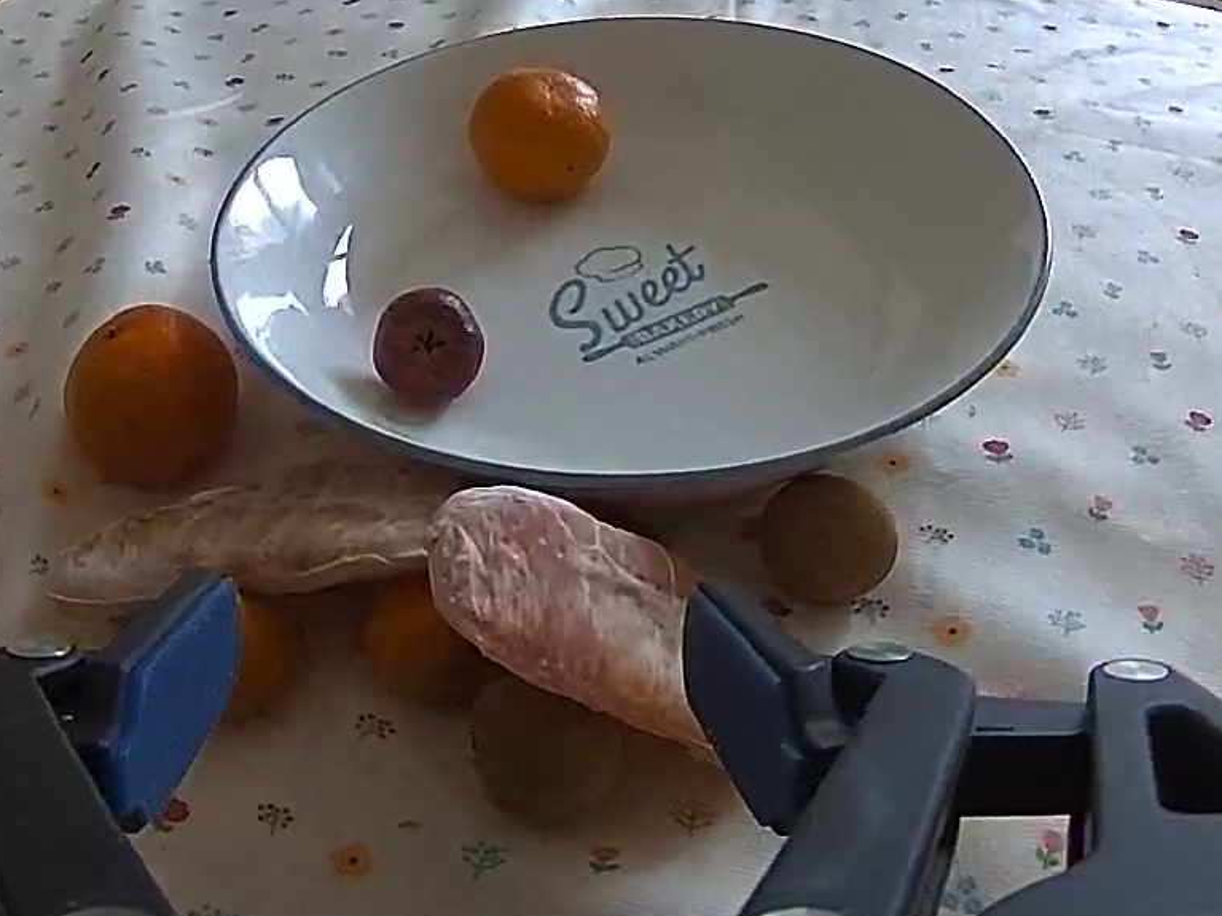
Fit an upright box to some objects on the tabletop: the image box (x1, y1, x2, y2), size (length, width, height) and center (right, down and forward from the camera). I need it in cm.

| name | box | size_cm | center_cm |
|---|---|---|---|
| brown round fruit | [470, 677, 626, 827] | [2.5, 1.5, 2.2] | [-1.1, 5.4, 20.4] |
| brown round fruit | [758, 475, 899, 605] | [2.7, 1.7, 2.0] | [4.5, 1.9, 24.0] |

